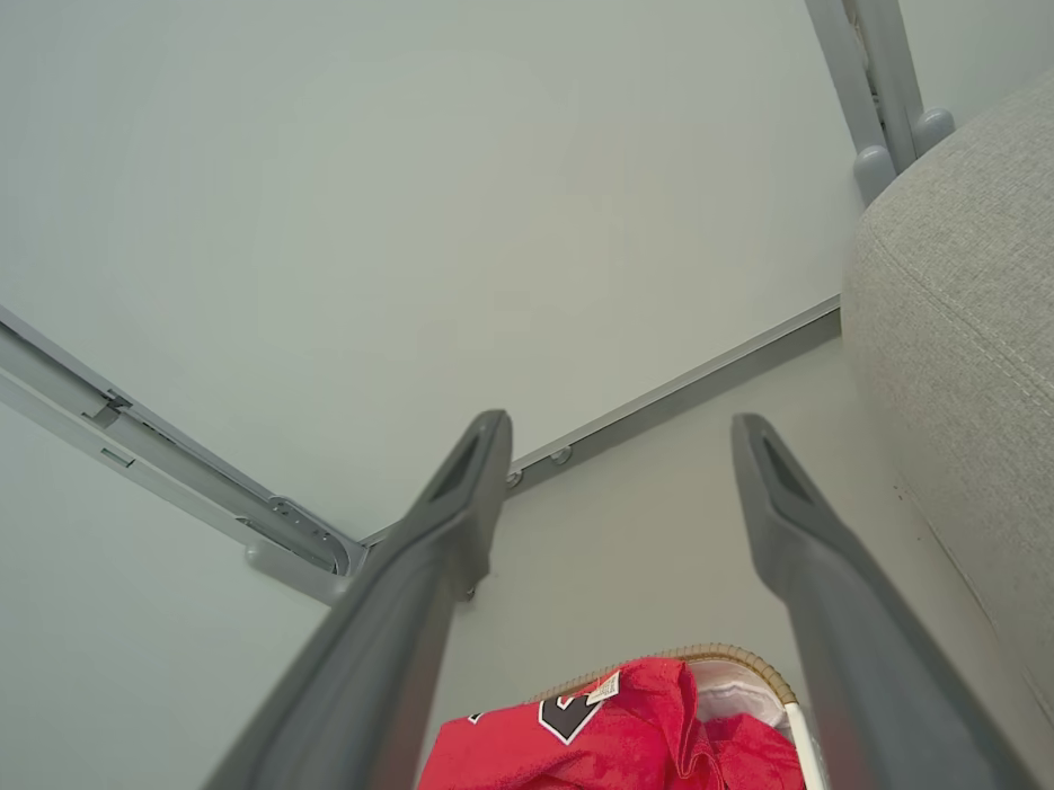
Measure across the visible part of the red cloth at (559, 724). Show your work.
Actual span ~ 25.5 cm
Edges: (446, 724), (763, 724)
Apparent span = 763 - 446 = 317 px
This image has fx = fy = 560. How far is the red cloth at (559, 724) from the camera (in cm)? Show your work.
Depth = focal length * actual span / apparent span = 560 * 25.5 / 317 = 45.0 cm
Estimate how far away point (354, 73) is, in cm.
54.4
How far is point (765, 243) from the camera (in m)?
0.68
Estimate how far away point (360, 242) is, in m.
0.66
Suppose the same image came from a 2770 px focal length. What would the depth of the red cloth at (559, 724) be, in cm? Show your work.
Depth = focal length * actual span / apparent span = 2770 * 25.5 / 317 = 222.8 cm
